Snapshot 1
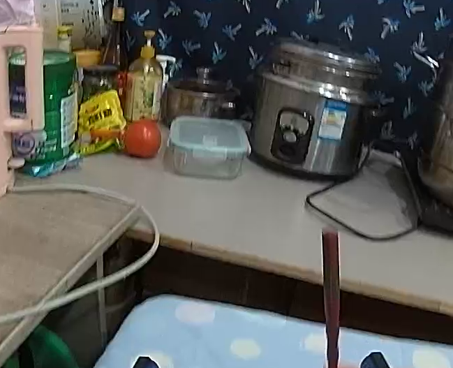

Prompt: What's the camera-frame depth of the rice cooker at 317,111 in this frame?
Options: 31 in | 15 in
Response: 31 in

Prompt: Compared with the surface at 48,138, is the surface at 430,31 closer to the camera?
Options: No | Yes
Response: No

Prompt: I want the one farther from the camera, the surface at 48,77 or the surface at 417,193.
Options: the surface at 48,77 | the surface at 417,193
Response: the surface at 417,193

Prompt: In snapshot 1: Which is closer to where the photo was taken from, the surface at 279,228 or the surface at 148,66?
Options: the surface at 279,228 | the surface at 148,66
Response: the surface at 279,228

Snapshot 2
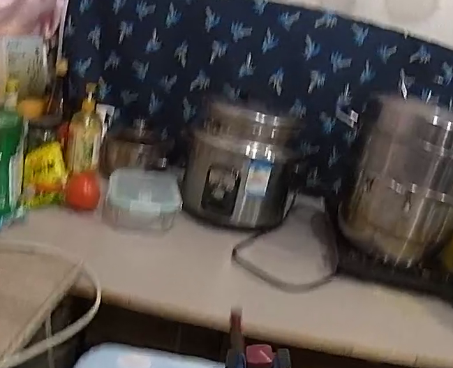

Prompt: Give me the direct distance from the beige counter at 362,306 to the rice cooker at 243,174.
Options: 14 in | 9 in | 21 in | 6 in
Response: 14 in

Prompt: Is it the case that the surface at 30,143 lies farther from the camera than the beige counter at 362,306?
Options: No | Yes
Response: Yes

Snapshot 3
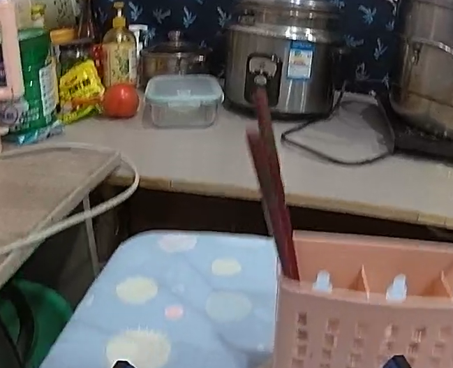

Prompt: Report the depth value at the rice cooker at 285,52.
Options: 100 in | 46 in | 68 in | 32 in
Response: 32 in

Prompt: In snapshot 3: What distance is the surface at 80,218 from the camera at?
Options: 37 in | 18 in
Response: 18 in

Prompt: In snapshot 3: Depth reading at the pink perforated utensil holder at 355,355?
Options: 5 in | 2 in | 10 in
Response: 10 in

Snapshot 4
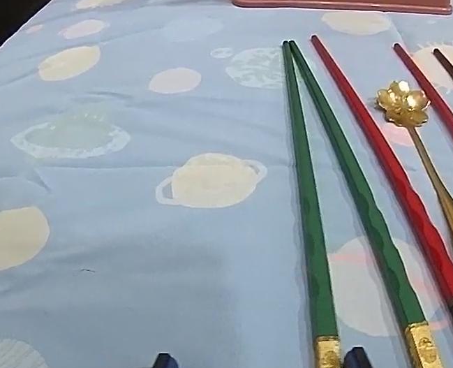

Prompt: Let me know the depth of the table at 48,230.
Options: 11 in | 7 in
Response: 7 in

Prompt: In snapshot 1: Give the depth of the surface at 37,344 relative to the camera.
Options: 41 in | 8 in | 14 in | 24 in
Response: 24 in

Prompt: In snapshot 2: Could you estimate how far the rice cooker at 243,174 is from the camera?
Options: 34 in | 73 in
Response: 34 in

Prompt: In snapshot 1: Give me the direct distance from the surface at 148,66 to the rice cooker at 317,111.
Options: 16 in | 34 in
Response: 16 in

